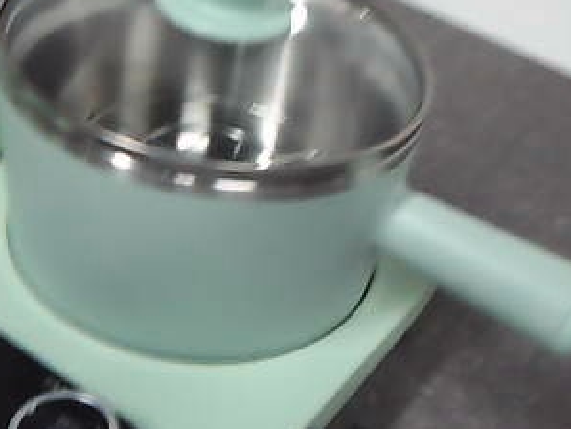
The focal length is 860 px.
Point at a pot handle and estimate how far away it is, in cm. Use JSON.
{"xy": [491, 272], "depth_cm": 29.8}
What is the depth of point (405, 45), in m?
0.336
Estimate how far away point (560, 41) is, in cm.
67.8
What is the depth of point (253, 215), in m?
0.272
